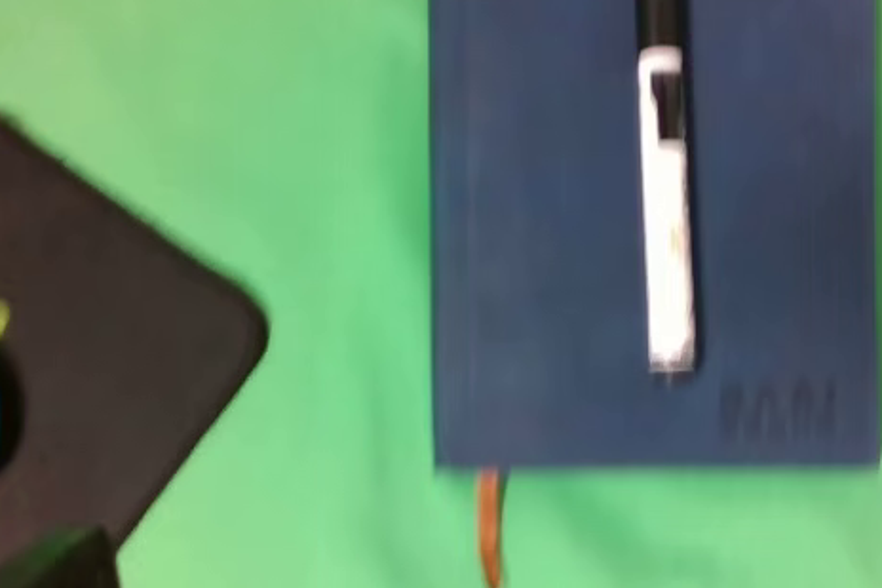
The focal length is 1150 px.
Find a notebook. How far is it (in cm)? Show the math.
Pixel: (542, 183)
Endpoints: (432, 243), (875, 238)
Apparent size = sqrt((875 - 432)**2 + (243 - 238)**2) = 443 px
Real size ~ 15.8 cm
Depth = focal length * real size / apparent size = 1150 * 15.8 / 443 = 41.0 cm
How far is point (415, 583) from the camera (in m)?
0.417
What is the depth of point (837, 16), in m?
0.419
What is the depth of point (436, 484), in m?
0.419
